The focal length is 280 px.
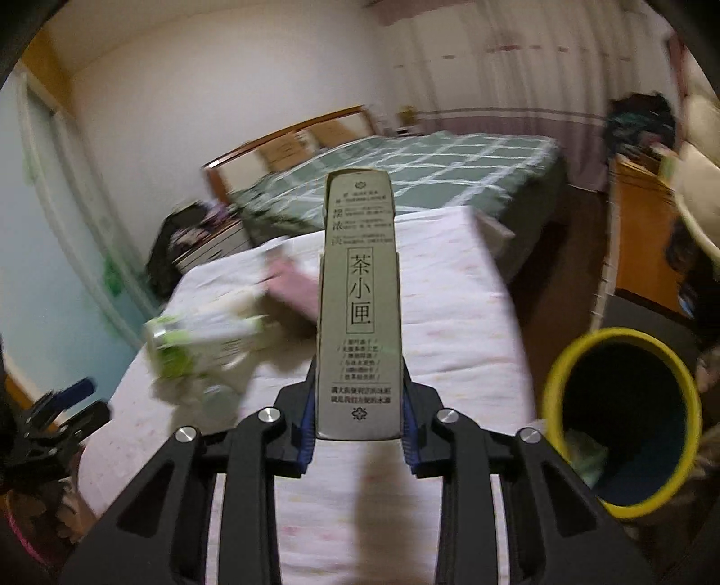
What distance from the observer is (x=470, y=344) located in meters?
0.243

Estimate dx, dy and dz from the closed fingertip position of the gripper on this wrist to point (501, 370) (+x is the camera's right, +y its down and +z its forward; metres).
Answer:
(0.125, 0.029, 0.082)

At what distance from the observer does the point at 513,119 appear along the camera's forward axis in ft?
6.786

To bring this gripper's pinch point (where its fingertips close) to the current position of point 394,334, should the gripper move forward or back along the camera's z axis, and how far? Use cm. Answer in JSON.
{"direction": "back", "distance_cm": 3.3}

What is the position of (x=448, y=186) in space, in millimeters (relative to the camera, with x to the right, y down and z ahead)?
(370, -437, 1009)

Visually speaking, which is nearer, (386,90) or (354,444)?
(354,444)

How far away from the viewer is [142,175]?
1672mm

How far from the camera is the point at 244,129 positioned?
2090 millimetres

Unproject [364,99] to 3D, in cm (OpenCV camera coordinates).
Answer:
(8.8, -232.5, 269.1)

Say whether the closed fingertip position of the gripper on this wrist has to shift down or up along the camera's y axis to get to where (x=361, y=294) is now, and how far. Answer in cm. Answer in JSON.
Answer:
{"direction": "up", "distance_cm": 3.7}

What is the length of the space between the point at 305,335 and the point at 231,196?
227.0 cm

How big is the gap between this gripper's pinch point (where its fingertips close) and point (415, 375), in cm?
12.5

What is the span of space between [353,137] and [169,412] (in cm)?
285.3

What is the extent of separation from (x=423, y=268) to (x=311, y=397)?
0.293 m

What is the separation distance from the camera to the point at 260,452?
6.0 centimetres

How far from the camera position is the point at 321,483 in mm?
178

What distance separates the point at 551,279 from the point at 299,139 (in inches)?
94.63

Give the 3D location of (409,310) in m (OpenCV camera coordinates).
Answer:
(0.059, 0.017, 0.305)

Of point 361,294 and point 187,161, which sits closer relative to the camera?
point 361,294

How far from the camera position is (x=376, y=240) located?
10.7cm

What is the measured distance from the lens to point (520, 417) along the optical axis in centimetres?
17.4

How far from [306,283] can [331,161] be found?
7.238 ft

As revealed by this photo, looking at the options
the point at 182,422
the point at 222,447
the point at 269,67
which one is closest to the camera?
the point at 222,447

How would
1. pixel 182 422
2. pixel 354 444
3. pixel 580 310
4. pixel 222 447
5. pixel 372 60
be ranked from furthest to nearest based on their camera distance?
1. pixel 372 60
2. pixel 580 310
3. pixel 182 422
4. pixel 354 444
5. pixel 222 447

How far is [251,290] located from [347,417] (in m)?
0.304

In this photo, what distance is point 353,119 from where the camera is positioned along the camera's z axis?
2662 mm

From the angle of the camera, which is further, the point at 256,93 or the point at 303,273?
the point at 256,93
